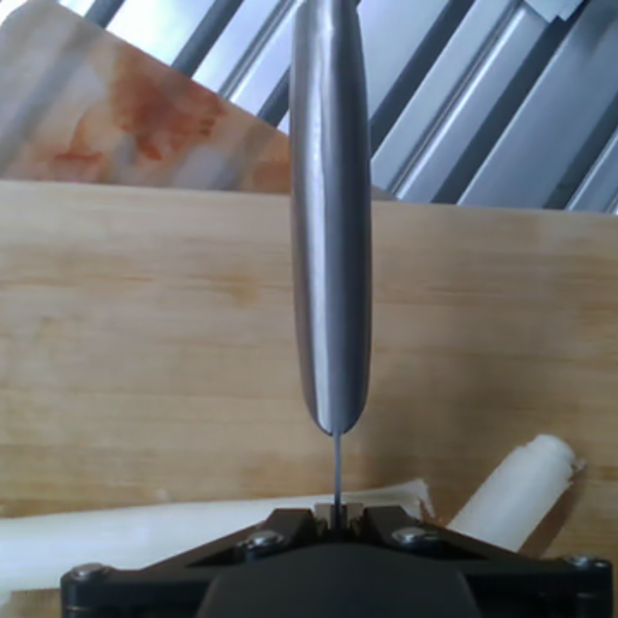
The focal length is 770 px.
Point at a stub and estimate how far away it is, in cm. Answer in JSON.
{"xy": [521, 490], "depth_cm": 28.1}
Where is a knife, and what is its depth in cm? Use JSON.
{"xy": [328, 224], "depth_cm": 15.5}
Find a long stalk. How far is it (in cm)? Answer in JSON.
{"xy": [143, 536], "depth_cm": 27.5}
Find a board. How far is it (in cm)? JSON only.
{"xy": [57, 344], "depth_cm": 29.1}
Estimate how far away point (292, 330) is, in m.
0.296
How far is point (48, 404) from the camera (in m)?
0.290
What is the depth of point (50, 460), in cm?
28.9
